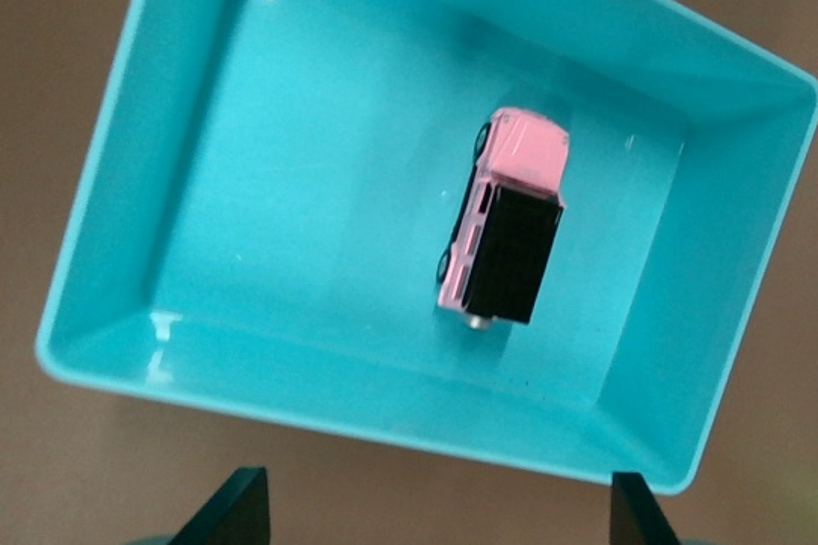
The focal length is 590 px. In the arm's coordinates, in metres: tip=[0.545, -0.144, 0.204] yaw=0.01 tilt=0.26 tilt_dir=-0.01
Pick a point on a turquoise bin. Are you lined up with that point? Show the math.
Turquoise bin: pixel (317, 59)
Going straight down, the gripper lands at: (374, 326)
Gap right in the image ≈ -0.027 m
Gap up in the image ≈ 0.159 m
Image right, in the arm's axes = (cos(yaw), sin(yaw)) = (cos(0.01), sin(0.01)) = (1.000, 0.010)
Image up, in the arm's axes = (-sin(yaw), cos(yaw)) = (-0.010, 1.000)
Move = gap right × image right + gap up × image up = -0.027 × (1.000, 0.010) + 0.159 × (-0.010, 1.000) = (-0.029, 0.159) m
New position = tip + move = (0.545, -0.144) + (-0.029, 0.159) = (0.516, 0.015) m
Distance to move = √((-0.029)² + 0.159²) = 0.162 m
Lined up (within 0.02 m)? 0.162 ≥ 0.02, so no
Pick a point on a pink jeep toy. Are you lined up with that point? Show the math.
Pink jeep toy: pixel (491, 266)
Going straight down, the gripper lands at: (374, 326)
Gap right in the image ≈ 0.062 m
Gap up in the image ≈ 0.040 m
Image right, in the arm's axes = (cos(yaw), sin(yaw)) = (cos(0.01), sin(0.01)) = (1.000, 0.010)
Image up, in the arm's axes = (-sin(yaw), cos(yaw)) = (-0.010, 1.000)
Move = gap right × image right + gap up × image up = 0.062 × (1.000, 0.010) + 0.040 × (-0.010, 1.000) = (0.062, 0.041) m
New position = tip + move = (0.545, -0.144) + (0.062, 0.041) = (0.607, -0.103) m
Distance to move = √(0.062² + 0.041²) = 0.074 m
Lined up (within 0.02 m)? 0.074 ≥ 0.02, so no
